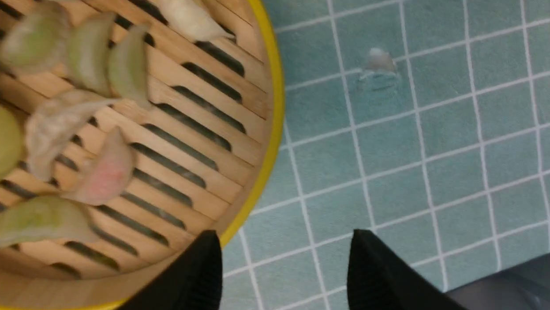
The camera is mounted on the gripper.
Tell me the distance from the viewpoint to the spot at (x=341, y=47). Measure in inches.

Around 10.2 inches.

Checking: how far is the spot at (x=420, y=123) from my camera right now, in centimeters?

28.2 centimeters from the camera.

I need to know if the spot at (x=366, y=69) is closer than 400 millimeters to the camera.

yep

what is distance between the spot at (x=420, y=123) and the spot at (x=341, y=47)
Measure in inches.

3.1 inches or so.

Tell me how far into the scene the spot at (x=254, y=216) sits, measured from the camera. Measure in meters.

Maybe 0.271 meters.

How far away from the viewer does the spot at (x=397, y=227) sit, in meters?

Maybe 0.289 meters.

